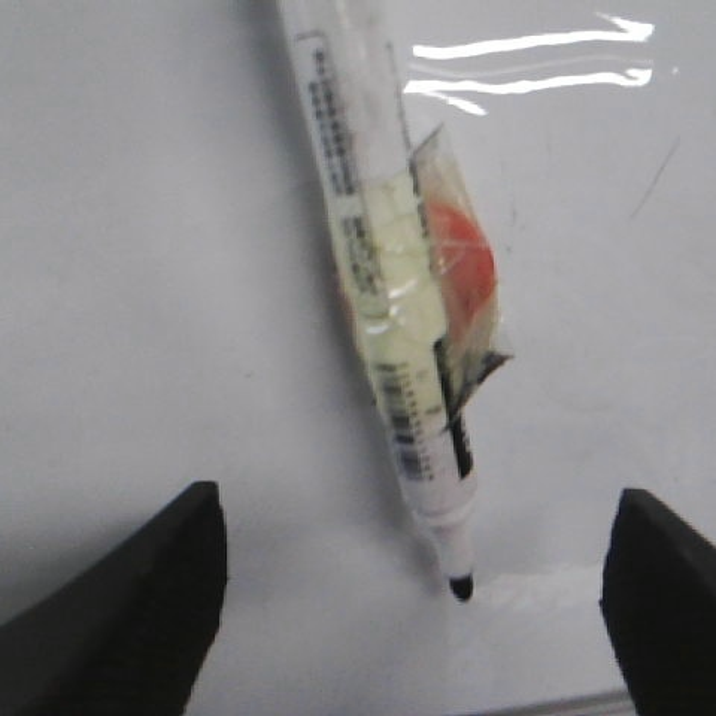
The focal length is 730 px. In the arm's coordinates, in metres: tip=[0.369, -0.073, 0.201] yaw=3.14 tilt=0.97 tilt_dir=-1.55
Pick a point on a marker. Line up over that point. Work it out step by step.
Marker: at (343, 63)
Where the gripper would land: (413, 635)
Error right in the picture ≈ -0.012 m
Error up in the picture ≈ 0.053 m
Picture right, in the arm's axes = (cos(yaw), sin(yaw)) = (cos(3.14), sin(3.14)) = (-1.000, 0.002)
Picture up, in the arm's axes = (-sin(yaw), cos(yaw)) = (-0.002, -1.000)
Move = error right * picture right + error up * picture up = -0.012 * (-1.000, 0.002) + 0.053 * (-0.002, -1.000) = (0.012, -0.053) m
Goal = tip + move = (0.369, -0.073) + (0.012, -0.053) = (0.381, -0.126) m
Length of the move = sqrt(0.012^2 + (-0.053)^2) = 0.054 m
Lined up before the move (within 0.02 m)? 0.054 >= 0.02, so no
